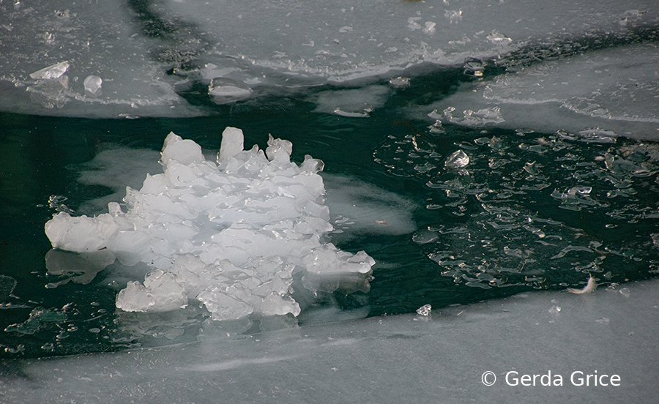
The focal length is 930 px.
Query: From the camera, how far is the floating ice fragment @ [221, 233]?
A) 7.44 m
B) 2.21 m
C) 4.05 m
D) 13.67 m
Result: B
Query: In the real world, how long is the floating ice fragment @ [221, 233]?
A) 5.38 m
B) 0.80 m
C) 2.85 m
D) 1.51 m
Result: B
